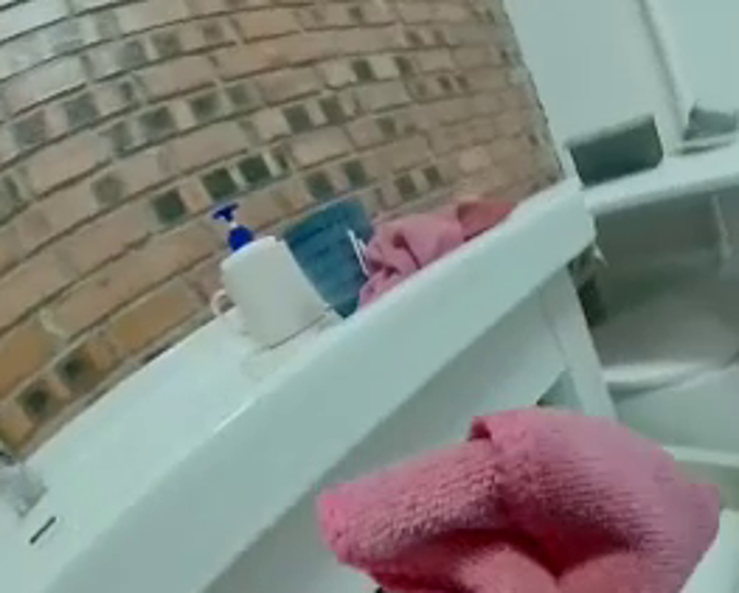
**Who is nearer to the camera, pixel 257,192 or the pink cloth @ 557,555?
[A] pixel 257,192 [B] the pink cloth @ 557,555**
B

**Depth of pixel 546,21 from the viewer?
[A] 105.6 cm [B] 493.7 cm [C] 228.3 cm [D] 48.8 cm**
A

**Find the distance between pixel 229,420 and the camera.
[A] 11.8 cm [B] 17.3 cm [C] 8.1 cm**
B

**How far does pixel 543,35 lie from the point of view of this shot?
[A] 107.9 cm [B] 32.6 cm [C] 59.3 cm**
A

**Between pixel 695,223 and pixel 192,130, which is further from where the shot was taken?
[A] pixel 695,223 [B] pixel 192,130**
A

